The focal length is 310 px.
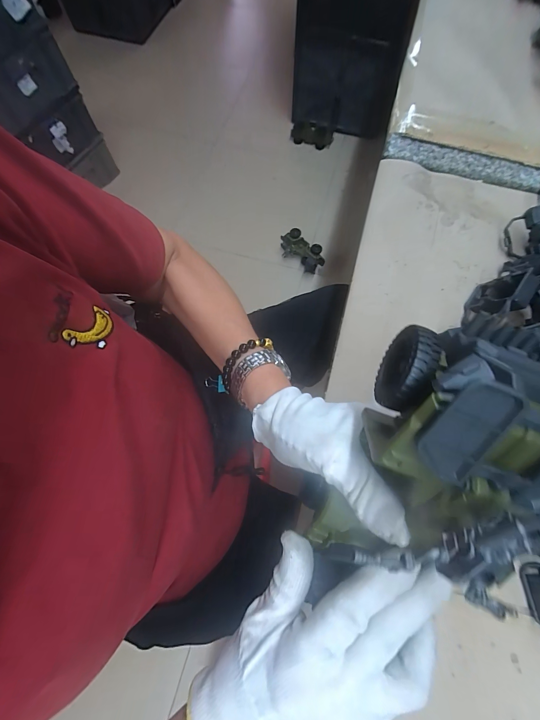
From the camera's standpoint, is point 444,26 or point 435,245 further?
point 444,26

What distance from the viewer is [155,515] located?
222 millimetres

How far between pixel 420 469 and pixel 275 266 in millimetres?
1204

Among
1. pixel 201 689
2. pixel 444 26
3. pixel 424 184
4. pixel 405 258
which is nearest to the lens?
pixel 201 689

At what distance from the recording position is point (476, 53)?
70.1cm

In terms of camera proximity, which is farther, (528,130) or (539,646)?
(528,130)

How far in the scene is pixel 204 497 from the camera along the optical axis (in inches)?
11.53

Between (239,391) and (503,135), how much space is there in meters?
0.61

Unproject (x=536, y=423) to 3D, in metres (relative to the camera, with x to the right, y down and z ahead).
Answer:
(0.097, 0.023, 0.107)

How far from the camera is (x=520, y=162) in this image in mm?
465

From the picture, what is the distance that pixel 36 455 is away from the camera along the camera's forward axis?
17.0 centimetres

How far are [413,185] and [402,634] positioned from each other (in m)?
0.53

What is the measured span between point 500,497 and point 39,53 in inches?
56.60

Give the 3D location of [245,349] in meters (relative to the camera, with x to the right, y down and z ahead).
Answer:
(-0.019, -0.009, 0.256)

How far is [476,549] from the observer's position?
0.355 feet

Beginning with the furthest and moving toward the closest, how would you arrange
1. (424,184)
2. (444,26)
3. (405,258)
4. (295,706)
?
(444,26) → (424,184) → (405,258) → (295,706)

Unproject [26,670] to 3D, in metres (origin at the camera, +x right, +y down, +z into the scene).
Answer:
(-0.119, 0.153, 0.155)

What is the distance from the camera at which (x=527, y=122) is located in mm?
494

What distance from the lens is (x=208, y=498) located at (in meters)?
0.30

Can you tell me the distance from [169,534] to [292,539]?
0.11 metres

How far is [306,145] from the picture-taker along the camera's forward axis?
1.47m

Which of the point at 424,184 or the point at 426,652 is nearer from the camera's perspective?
the point at 426,652

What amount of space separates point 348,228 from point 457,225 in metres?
1.26
